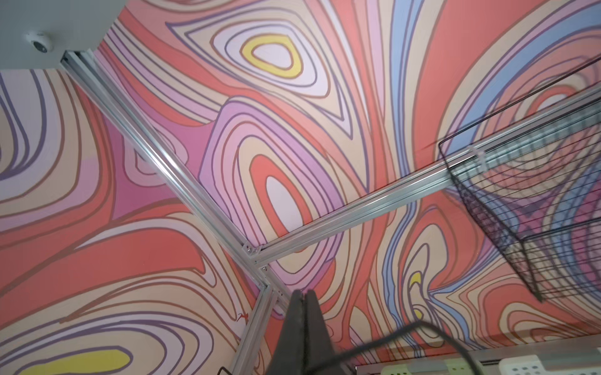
Identify whichever of pixel column 325, row 343 and pixel column 332, row 122 lies farther from the camera. pixel column 332, row 122
If you measured straight from pixel column 240, row 94 to pixel column 165, row 339 with a ruler, what would you get? Answer in millimetres. 391 mm
I want the one farther from the camera, pixel column 160, row 20 or pixel column 168, row 108. pixel column 168, row 108
Quick one: depth of pixel column 165, row 339? Answer in millimetres. 323 mm
Camera-to-pixel column 240, row 94 range? Answer in millimetres. 374 mm
Pixel column 235, row 131 is how far from the camera? Answer in millimetres. 402 mm
How much is the distance from pixel column 235, row 131 to pixel column 168, row 108? Answer in millimetres. 137 mm
